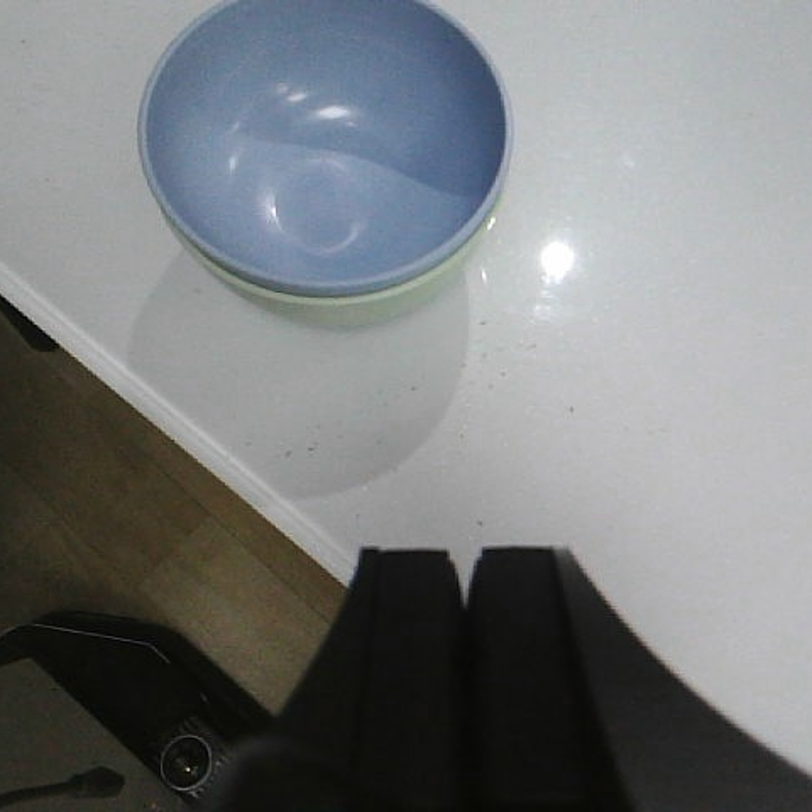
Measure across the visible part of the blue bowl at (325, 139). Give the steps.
Physical size ≈ 13.2 cm
Edge pixels: (141, 148), (510, 148)
Apparent size = 510 − 141 = 369 px
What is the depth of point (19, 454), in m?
1.11
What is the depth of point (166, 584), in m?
1.05
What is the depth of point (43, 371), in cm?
115.7
